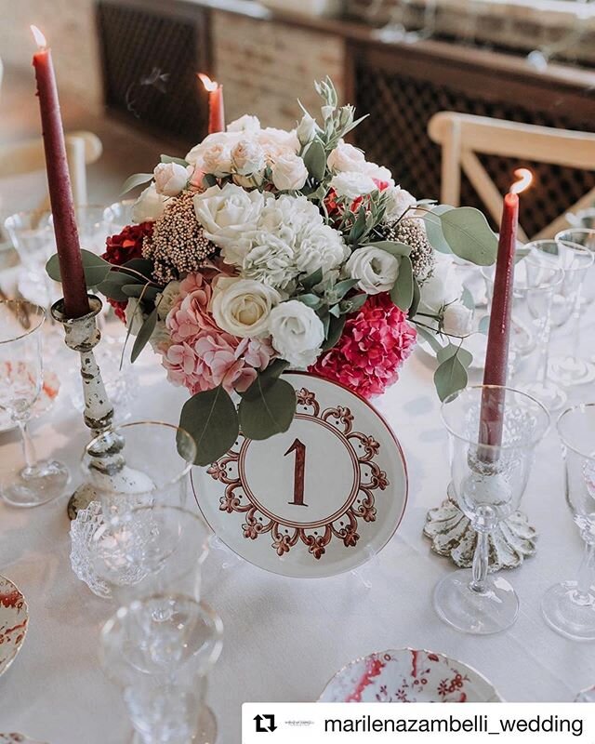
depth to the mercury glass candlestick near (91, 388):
1.08 m
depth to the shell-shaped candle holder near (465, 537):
1.09 m
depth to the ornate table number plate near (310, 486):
1.05 m
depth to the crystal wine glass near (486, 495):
0.99 m
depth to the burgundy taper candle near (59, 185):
1.00 m
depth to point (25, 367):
1.13 m
